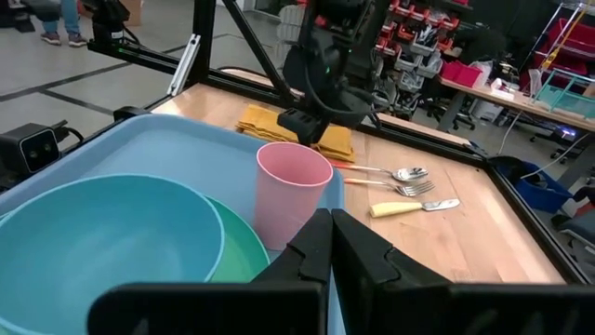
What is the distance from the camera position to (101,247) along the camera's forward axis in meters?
0.265

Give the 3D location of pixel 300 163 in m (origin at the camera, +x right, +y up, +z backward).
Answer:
(0.002, 0.007, -0.344)

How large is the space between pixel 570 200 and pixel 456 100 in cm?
119.0

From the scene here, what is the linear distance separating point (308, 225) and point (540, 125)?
441.4cm

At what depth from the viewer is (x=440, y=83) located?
210.3 centimetres

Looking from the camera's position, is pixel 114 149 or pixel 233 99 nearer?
pixel 114 149

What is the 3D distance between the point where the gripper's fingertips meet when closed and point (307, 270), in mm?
48

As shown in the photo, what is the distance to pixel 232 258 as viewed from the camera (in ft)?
0.986

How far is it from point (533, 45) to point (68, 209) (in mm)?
4341

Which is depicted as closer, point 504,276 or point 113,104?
point 504,276

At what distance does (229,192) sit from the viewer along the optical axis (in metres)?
0.411

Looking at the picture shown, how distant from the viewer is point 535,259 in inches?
17.92

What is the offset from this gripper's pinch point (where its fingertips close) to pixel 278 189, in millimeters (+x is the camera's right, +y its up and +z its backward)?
(-30, -1, -180)

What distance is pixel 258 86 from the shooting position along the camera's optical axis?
72.8 centimetres

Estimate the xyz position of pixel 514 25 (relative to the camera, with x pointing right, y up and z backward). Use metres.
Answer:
(2.338, 1.554, -3.225)

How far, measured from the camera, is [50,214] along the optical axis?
0.230 m

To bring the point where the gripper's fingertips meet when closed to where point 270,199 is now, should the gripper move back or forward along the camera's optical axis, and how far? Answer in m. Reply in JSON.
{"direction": "forward", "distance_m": 0.193}

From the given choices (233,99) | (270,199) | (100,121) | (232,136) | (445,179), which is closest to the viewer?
(270,199)

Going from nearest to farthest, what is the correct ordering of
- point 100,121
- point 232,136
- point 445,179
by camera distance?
point 232,136 → point 445,179 → point 100,121

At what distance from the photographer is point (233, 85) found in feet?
2.301

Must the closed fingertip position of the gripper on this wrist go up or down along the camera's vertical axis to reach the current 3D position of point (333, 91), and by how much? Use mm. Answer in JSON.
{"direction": "up", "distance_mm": 129}

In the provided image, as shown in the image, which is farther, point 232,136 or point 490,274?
point 232,136

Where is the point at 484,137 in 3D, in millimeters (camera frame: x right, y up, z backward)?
(2001, 343, -3211)

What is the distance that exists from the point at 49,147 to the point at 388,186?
1.593 feet

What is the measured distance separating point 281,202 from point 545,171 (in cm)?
336.6

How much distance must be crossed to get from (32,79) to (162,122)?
229.4 cm

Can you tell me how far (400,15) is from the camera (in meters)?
1.902
